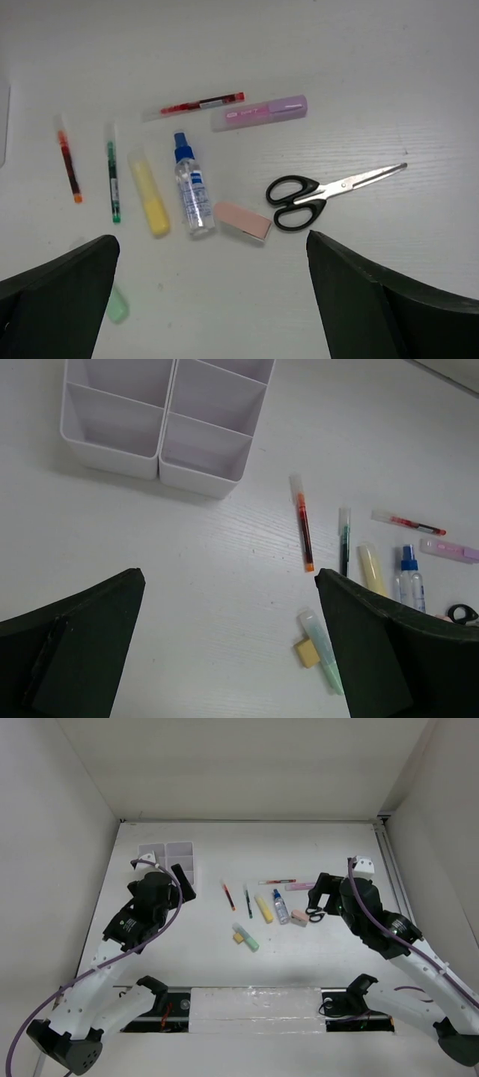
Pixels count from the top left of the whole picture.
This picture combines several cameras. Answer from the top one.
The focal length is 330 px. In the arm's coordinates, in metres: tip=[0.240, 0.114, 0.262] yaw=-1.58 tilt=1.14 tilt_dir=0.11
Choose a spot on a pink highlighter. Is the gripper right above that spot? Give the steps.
Pink highlighter: pixel (259, 114)
Going straight down, the gripper lands at: (272, 267)
Error right in the image ≈ -0.007 m
Error up in the image ≈ 0.182 m
Image right, in the arm's axes = (cos(yaw), sin(yaw)) = (cos(-1.58), sin(-1.58)) = (-0.009, -1.000)
Image up, in the arm's axes = (-sin(yaw), cos(yaw)) = (1.000, -0.009)
Move = error right × image right + error up × image up = -0.007 × (-0.009, -1.000) + 0.182 × (1.000, -0.009) = (0.182, 0.005) m
New position = tip + move = (0.240, 0.114) + (0.182, 0.005) = (0.422, 0.119) m
Distance to move = √(0.182² + 0.005²) = 0.182 m
Lined up (within 0.02 m)? 0.182 ≥ 0.02, so no
